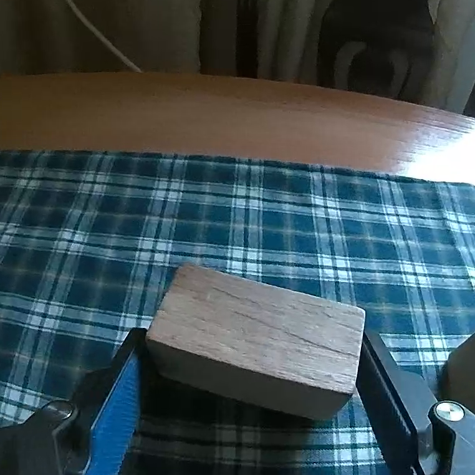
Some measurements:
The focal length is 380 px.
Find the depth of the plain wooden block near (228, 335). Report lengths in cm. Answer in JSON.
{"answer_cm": 10.5}
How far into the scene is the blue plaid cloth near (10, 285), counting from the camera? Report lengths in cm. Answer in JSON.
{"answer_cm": 14.0}
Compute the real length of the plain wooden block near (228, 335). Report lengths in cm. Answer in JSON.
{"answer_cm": 6.0}
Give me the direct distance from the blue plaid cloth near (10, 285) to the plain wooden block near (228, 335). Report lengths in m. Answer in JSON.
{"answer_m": 0.103}
